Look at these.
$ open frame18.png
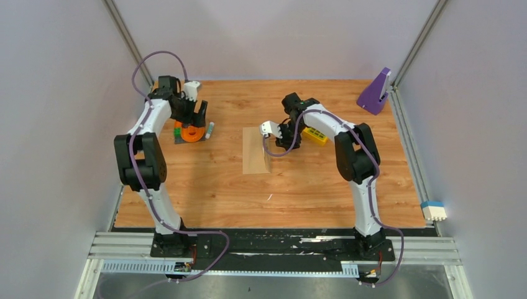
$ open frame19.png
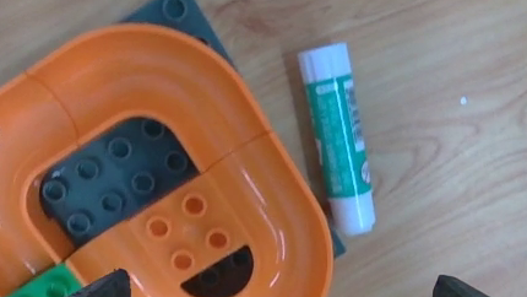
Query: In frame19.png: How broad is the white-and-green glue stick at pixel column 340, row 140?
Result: 1.8 cm
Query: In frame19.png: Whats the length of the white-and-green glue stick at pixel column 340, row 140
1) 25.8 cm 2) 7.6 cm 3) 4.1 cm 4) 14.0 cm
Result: 2) 7.6 cm
